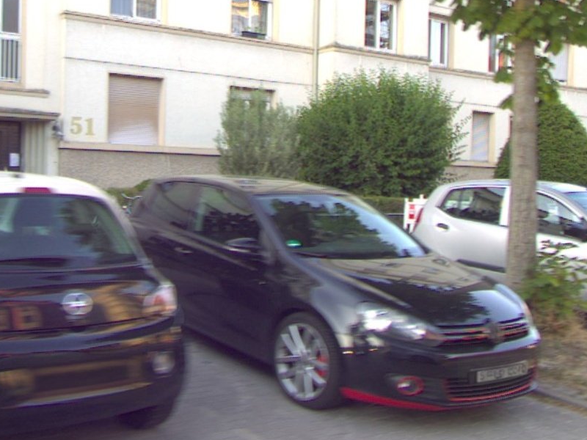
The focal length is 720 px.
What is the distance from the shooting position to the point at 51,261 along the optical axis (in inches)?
138

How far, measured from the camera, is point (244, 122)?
13.8 metres

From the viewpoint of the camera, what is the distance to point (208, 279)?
4087 millimetres

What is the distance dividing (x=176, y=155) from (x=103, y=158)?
7.02 feet

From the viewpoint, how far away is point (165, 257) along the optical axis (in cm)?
410

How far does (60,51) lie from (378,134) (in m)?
7.57

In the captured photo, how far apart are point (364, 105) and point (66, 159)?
697 centimetres

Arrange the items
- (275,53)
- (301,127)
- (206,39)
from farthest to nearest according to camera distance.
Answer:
(275,53) → (206,39) → (301,127)

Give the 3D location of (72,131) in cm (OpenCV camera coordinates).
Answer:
(-531, -204, 1676)

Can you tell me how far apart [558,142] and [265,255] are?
17.1 m

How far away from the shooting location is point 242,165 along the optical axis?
1391cm

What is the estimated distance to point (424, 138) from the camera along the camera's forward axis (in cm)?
1611

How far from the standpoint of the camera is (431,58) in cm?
2584

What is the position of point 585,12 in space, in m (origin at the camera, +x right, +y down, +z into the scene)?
(2.84, -2.00, 7.91)

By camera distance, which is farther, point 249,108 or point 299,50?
point 299,50

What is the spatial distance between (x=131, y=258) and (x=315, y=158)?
13.1m

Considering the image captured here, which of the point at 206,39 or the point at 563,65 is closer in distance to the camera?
the point at 206,39

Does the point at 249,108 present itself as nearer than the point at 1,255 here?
No

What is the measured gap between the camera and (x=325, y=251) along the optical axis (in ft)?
17.7

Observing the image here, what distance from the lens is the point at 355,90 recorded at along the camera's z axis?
52.9 ft

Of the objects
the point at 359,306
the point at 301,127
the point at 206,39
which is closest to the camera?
the point at 359,306

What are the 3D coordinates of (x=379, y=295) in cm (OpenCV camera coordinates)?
(52, 46, 483)

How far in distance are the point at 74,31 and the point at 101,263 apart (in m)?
14.2
